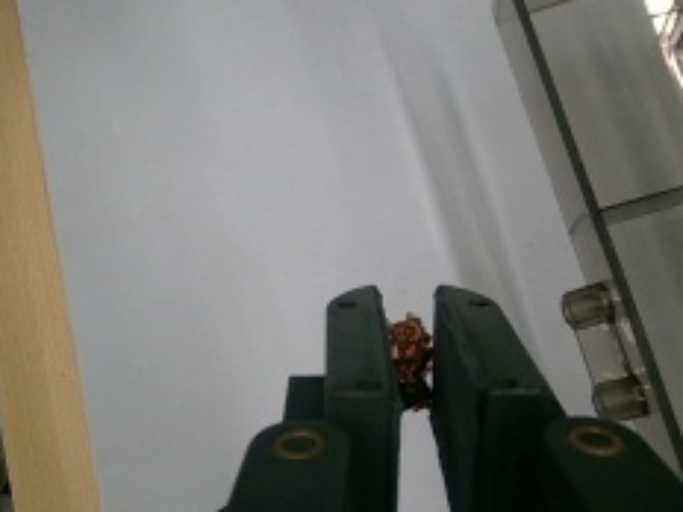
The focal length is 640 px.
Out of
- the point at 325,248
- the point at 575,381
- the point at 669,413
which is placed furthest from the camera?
the point at 325,248

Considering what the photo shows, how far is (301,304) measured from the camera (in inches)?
8.72

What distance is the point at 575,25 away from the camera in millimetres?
239

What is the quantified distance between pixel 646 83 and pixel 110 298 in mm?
206

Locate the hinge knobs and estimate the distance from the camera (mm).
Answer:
(596, 345), 162 mm

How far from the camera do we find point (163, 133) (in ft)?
0.800

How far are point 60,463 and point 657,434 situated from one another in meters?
0.202

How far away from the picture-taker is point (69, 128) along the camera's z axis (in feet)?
0.813

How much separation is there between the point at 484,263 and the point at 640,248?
53 mm

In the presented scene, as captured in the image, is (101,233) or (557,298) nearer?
(557,298)

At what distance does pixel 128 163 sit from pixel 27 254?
2.35 inches

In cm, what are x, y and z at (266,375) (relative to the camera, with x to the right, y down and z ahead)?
(-2.5, 4.1, 21.6)

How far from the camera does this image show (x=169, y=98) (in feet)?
0.812

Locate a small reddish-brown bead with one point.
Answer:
(407, 351)

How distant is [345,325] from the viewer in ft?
0.300

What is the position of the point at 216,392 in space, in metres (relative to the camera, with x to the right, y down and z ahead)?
(-0.043, 0.047, 0.217)

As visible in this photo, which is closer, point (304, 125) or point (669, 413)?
point (669, 413)

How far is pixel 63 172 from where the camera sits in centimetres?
24.3

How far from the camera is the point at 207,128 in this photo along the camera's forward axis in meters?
0.243
